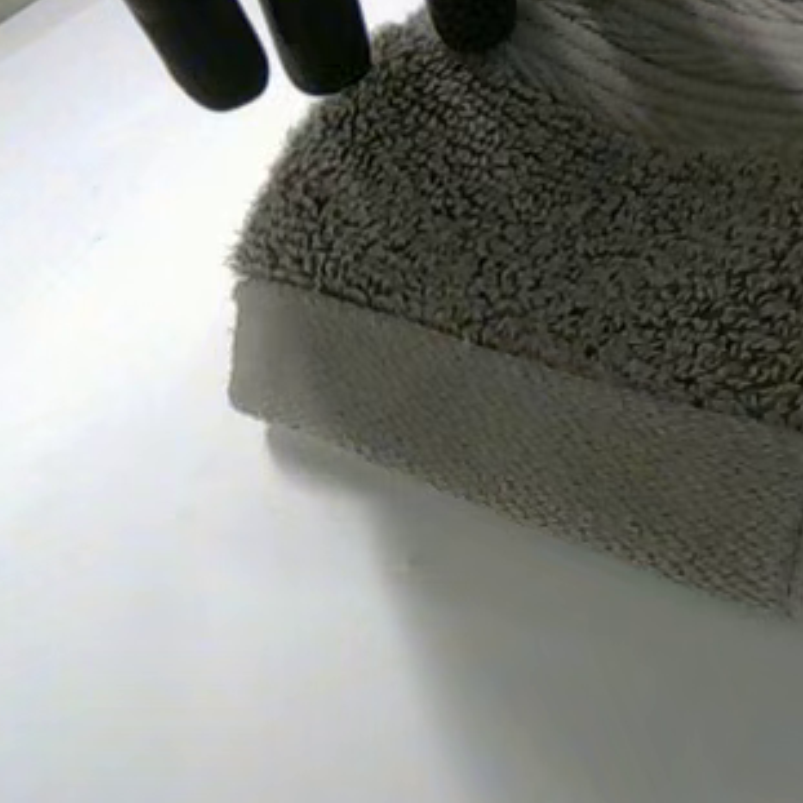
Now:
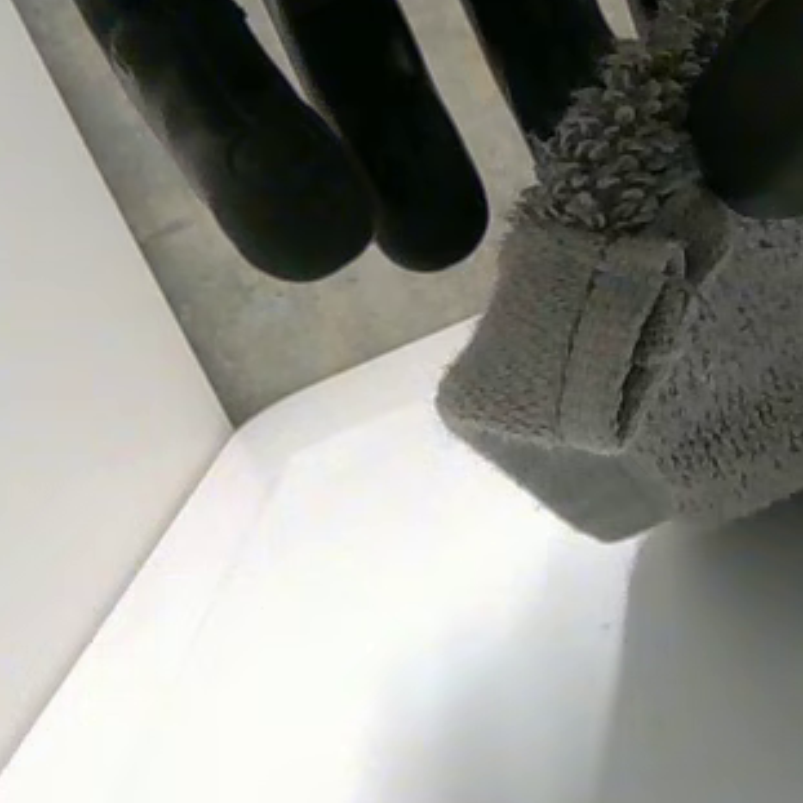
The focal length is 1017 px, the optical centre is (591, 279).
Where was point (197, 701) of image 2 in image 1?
out of view
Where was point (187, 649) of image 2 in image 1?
out of view
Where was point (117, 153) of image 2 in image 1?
out of view
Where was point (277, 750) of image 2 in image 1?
out of view
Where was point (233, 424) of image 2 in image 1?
out of view
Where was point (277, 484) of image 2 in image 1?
out of view
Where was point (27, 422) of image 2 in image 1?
out of view
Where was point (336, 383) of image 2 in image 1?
out of view
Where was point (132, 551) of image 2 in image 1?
out of view
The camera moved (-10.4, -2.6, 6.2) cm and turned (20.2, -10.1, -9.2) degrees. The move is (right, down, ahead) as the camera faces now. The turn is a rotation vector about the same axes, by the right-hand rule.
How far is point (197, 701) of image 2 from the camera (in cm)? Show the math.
Same point in image 1: out of view, so can't triangulate
Estimated depth ≈ 33.2 cm
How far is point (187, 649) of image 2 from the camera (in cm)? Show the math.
Same point in image 1: out of view, so can't triangulate
Estimated depth ≈ 37.5 cm
